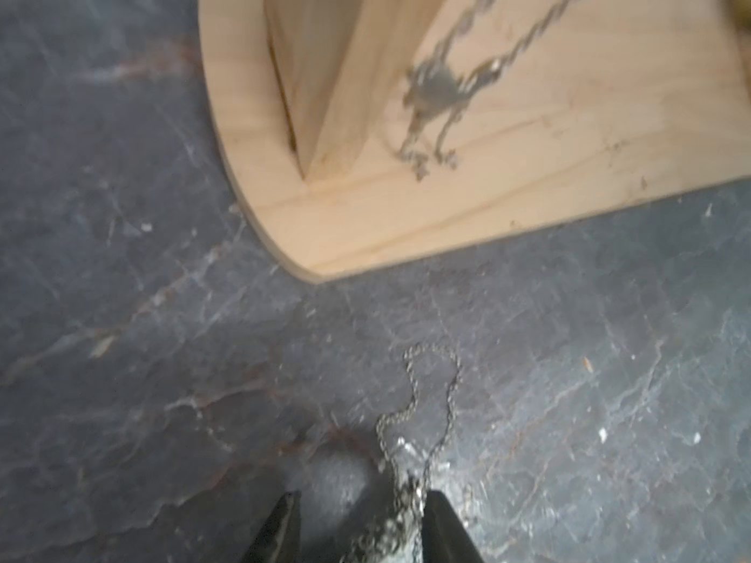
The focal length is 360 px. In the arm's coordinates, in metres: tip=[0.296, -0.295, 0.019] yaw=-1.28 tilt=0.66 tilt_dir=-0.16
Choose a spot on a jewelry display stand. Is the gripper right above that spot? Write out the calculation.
Jewelry display stand: pixel (618, 120)
Going straight down, the gripper lands at: (350, 508)
Offset right in the picture ≈ 0.099 m
Offset up in the picture ≈ 0.121 m
Picture right, in the arm's axes = (cos(yaw), sin(yaw)) = (cos(-1.28), sin(-1.28)) = (0.287, -0.958)
Picture up, in the arm's axes = (-sin(yaw), cos(yaw)) = (0.958, 0.287)
Move = offset right * picture right + offset up * picture up = 0.099 * (0.287, -0.958) + 0.121 * (0.958, 0.287) = (0.144, -0.060) m
New position = tip + move = (0.296, -0.295) + (0.144, -0.060) = (0.440, -0.355) m
Length of the move = sqrt(0.144^2 + (-0.060)^2) = 0.156 m
Lined up (within 0.02 m)? 0.156 >= 0.02, so no
